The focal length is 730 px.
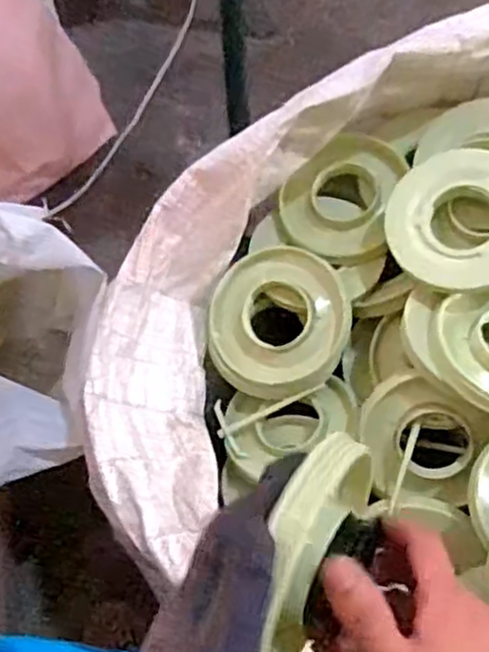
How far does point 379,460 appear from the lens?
0.65m

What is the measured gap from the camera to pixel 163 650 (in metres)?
0.29

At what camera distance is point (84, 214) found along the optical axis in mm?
1577

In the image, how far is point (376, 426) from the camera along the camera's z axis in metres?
0.65

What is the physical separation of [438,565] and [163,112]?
137.3 centimetres

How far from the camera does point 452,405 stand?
2.039 ft

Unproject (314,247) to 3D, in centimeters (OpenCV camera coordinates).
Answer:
(6.9, -7.7, 72.4)

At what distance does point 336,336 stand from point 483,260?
14.3 cm

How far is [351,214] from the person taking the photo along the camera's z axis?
2.371ft

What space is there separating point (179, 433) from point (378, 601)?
34.3 centimetres

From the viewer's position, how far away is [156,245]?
0.65 meters

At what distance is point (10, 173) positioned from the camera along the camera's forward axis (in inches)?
53.26

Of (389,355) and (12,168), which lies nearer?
(389,355)

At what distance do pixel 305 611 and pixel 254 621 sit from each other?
54 mm

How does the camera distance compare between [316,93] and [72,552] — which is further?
[72,552]

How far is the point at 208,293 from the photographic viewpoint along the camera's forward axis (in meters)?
0.70

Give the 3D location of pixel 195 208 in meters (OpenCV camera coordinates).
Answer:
(-0.043, -0.103, 0.645)

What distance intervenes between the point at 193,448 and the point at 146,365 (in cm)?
9.1

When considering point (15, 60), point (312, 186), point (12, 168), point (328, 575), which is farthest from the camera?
point (12, 168)

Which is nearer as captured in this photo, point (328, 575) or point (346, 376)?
point (328, 575)

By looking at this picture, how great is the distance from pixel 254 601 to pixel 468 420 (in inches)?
14.73

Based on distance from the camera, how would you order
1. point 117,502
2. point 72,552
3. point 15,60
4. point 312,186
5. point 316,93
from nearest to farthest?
1. point 117,502
2. point 316,93
3. point 312,186
4. point 72,552
5. point 15,60

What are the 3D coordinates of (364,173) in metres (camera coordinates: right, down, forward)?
(0.116, -0.146, 0.713)
